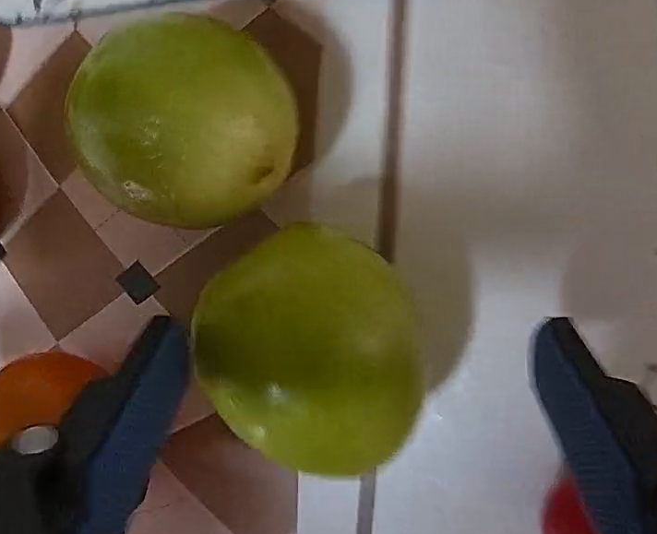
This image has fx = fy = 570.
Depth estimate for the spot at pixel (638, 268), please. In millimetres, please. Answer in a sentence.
From where the picture was taken, the spot at pixel (638, 268) is about 134 millimetres away.

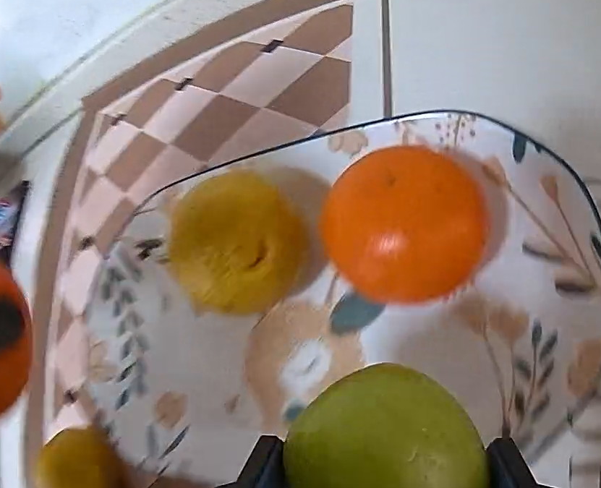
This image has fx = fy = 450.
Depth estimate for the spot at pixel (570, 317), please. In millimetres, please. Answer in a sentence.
From where the picture was taken, the spot at pixel (570, 317) is about 139 millimetres away.

